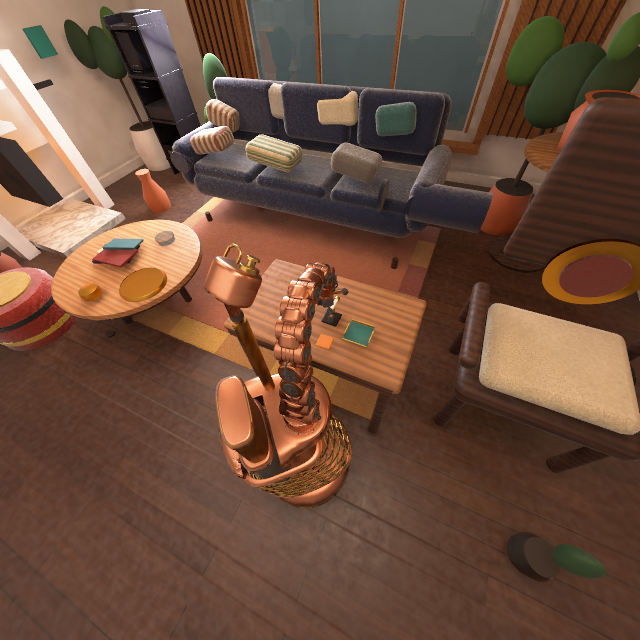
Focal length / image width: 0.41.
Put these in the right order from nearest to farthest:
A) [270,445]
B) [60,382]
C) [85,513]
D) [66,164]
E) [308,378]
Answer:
[308,378]
[270,445]
[85,513]
[60,382]
[66,164]

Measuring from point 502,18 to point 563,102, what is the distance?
1153mm

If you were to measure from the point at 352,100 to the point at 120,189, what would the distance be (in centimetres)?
366.8

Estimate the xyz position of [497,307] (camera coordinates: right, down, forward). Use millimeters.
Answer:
(1055, -74, 1684)

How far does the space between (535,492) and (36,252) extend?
526.7 centimetres

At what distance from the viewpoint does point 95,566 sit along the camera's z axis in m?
1.608

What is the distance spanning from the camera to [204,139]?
2.849 meters

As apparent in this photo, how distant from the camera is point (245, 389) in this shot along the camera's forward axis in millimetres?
1012

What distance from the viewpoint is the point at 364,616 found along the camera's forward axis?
1.435m

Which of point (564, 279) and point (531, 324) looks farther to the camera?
point (531, 324)

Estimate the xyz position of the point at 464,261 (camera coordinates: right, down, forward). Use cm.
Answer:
(149.8, -60.7, 293.6)

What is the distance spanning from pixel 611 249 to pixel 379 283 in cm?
166.2

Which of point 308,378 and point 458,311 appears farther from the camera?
point 458,311

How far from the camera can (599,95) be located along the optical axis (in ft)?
6.388

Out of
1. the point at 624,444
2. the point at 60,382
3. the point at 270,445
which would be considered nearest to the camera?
the point at 270,445

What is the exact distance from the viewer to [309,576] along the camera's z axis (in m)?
1.537

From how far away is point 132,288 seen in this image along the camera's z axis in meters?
2.183

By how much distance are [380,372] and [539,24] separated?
2.952m

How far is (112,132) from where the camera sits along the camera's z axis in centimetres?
423.7

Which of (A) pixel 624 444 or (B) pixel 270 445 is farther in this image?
(A) pixel 624 444

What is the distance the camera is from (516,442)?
188.2 cm

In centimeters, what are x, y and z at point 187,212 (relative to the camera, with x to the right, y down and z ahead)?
(-175.9, -142.7, 376.0)

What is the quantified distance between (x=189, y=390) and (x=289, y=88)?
2929 mm
